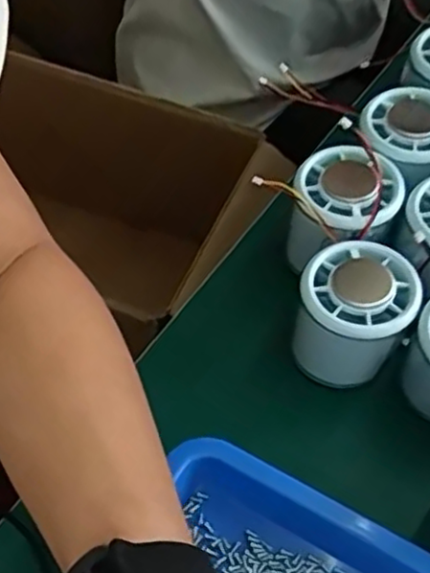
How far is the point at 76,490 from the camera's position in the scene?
0.777ft

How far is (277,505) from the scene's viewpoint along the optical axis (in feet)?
1.049

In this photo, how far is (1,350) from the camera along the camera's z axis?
11.32 inches

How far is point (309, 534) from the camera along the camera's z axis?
31.8cm

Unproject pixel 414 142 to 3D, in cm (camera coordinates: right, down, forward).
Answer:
(10.6, -7.4, 40.7)

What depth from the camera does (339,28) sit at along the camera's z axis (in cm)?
74.4

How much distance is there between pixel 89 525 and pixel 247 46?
0.552 meters

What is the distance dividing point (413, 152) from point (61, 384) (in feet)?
0.796

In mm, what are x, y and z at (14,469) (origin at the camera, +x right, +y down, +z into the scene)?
(-86, 78, 279)

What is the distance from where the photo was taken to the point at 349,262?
1.172 feet

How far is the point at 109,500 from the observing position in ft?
0.757

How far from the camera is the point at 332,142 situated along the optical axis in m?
0.389

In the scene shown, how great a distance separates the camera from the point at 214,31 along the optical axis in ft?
2.234

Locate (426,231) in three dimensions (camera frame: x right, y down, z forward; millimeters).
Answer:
(104, -24, 369)

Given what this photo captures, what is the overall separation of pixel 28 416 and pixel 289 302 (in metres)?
0.194
